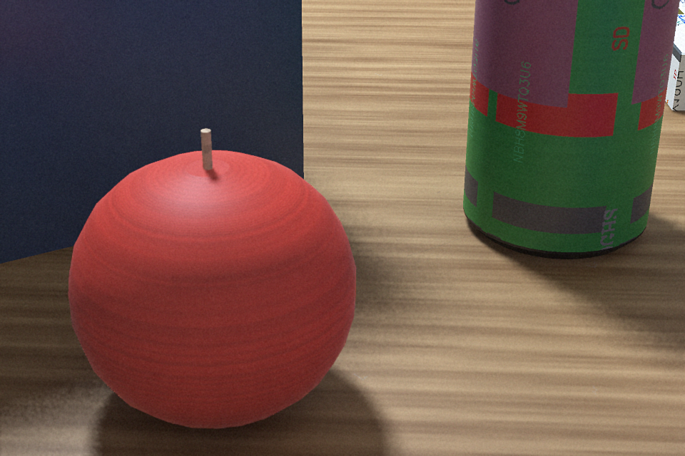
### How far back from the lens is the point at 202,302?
10.4 inches

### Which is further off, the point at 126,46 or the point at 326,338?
the point at 126,46

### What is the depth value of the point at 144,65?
15.0 inches

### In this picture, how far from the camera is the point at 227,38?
15.4 inches

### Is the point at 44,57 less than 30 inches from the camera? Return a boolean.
true

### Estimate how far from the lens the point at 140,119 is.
15.2 inches

